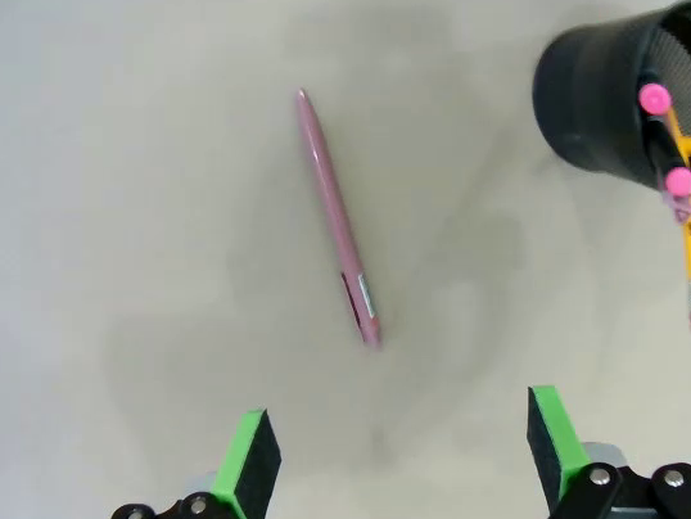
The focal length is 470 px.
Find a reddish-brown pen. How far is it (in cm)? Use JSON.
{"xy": [335, 219], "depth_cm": 23.6}
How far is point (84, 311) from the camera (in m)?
0.248
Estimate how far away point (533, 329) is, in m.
0.272
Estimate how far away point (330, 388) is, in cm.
27.6
